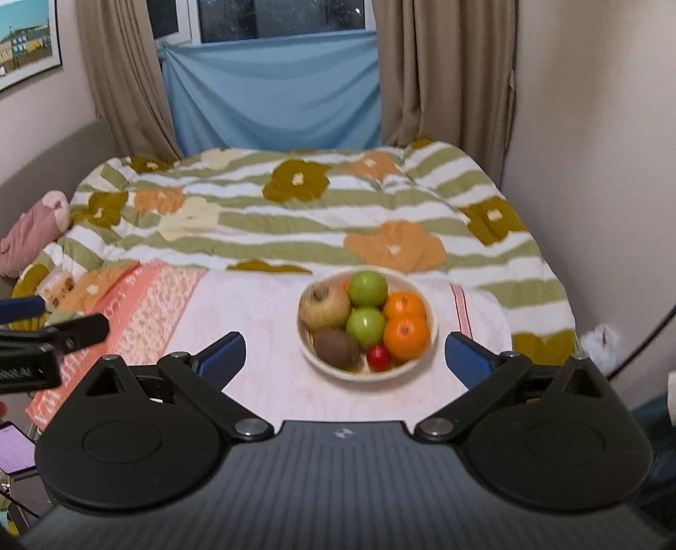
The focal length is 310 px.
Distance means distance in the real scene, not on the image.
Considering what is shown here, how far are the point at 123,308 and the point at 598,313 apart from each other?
4.144ft

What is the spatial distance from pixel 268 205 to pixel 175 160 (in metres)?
0.911

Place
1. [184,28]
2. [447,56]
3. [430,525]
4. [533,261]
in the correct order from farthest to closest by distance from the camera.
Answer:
[184,28] > [447,56] > [533,261] > [430,525]

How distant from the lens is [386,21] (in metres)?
1.022

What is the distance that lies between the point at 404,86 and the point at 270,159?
64.4 centimetres

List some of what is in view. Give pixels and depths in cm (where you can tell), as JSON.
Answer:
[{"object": "wall", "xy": [600, 169], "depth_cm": 69.9}, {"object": "pink towel", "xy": [254, 322], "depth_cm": 47.8}, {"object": "brown kiwi", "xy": [337, 347], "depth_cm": 38.4}, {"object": "small red fruit", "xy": [378, 358], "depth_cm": 38.9}, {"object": "pink plush toy", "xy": [34, 233]}, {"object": "yellowish apple", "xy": [323, 305], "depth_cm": 41.6}]

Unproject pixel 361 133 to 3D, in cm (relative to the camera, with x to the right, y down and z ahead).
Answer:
(10.1, -68.4, 157.6)

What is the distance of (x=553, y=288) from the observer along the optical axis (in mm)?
680

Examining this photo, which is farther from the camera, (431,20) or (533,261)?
(431,20)

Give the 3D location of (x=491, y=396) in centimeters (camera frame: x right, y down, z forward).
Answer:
(3.7, 3.3, 6.7)

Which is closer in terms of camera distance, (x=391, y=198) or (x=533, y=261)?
(x=533, y=261)

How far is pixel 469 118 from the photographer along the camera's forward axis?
129.8 cm

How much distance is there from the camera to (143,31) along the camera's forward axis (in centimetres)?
101.6

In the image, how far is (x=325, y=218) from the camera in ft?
3.254

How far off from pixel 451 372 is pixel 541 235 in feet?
3.360

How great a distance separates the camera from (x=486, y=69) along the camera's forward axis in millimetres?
1132

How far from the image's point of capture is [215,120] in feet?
5.005

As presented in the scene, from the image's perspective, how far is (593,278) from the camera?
77.9 cm
